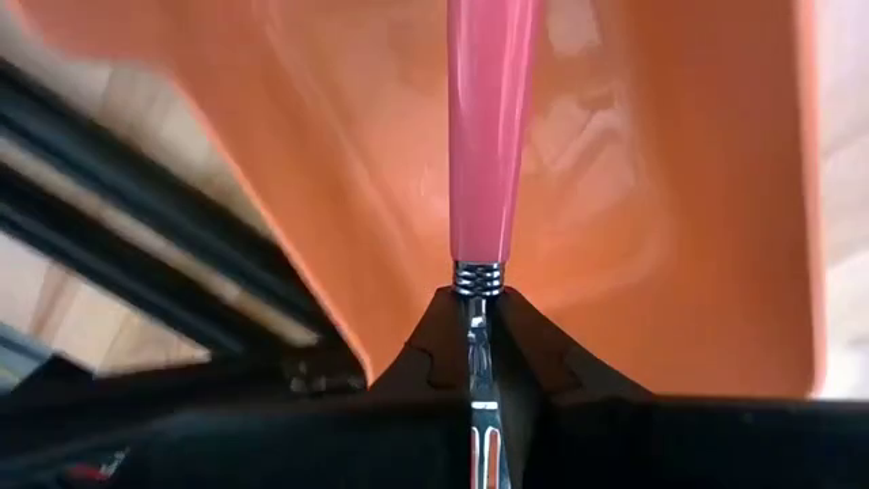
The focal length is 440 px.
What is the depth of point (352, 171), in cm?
18.7
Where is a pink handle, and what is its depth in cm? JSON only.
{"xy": [493, 29], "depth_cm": 7.8}
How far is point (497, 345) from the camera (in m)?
0.09
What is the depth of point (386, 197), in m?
0.19
